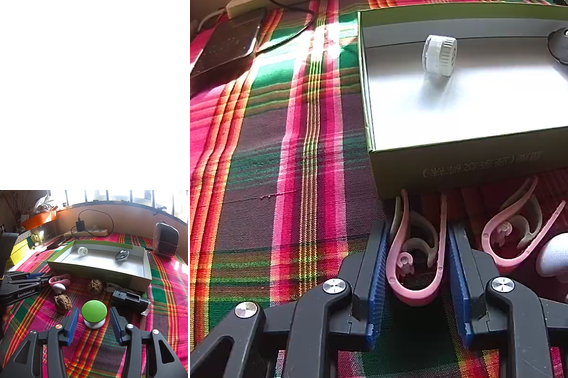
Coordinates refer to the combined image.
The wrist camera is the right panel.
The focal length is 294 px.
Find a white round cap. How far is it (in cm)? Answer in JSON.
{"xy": [440, 54], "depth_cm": 18.2}
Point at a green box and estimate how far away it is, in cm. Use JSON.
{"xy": [511, 146], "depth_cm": 12.4}
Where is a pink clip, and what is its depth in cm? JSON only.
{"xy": [413, 294], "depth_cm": 9.9}
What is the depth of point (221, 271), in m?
0.114
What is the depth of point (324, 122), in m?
0.178
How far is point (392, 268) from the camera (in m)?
0.105
